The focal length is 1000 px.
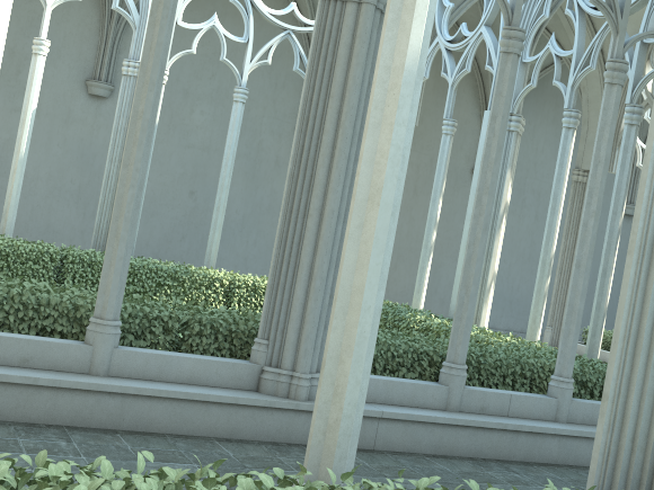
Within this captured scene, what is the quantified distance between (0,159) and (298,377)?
43.0ft

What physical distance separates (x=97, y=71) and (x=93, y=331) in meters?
13.2

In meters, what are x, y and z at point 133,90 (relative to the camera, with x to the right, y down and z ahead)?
(-3.14, -2.52, 16.44)

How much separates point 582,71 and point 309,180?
19.6ft

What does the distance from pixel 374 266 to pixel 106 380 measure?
4.62m

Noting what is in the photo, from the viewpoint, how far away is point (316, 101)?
8684 mm

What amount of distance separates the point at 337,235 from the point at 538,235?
1695 centimetres

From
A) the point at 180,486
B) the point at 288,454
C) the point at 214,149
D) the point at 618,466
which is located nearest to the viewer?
the point at 180,486

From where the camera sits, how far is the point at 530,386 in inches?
413

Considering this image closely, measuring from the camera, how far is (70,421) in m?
7.79

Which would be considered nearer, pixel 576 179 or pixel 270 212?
pixel 576 179

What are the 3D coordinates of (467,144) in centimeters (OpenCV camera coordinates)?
(338, -241, 2386)

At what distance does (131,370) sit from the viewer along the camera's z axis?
8249mm

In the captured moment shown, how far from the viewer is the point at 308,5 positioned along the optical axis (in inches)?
837

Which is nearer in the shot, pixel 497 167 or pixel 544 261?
pixel 497 167

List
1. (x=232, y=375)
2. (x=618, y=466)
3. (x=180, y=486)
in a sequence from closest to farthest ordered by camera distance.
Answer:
(x=180, y=486) < (x=618, y=466) < (x=232, y=375)

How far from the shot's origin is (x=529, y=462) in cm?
946

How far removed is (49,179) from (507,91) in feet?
42.6

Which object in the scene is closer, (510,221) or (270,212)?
(270,212)

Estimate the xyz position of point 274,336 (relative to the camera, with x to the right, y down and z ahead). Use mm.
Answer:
(-450, 789, 8703)

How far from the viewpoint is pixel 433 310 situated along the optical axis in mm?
23844

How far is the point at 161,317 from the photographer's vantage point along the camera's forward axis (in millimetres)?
8761

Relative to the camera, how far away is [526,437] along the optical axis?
31.0 feet
